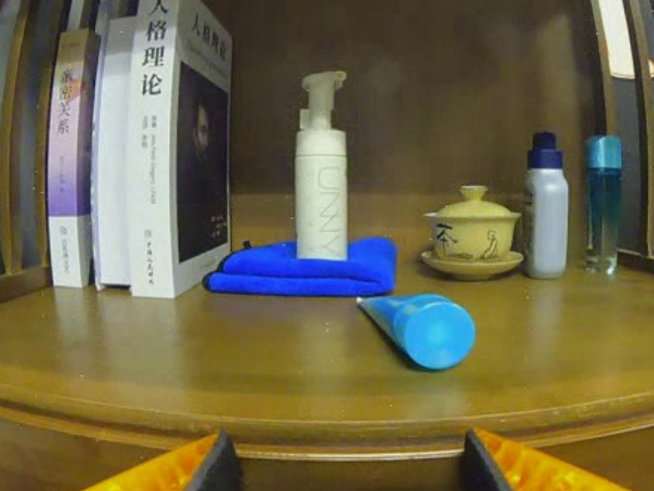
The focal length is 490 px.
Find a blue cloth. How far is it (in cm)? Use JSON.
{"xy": [265, 270], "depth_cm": 35.6}
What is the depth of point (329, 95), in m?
0.392
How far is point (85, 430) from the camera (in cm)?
14.4
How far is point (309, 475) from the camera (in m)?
0.142
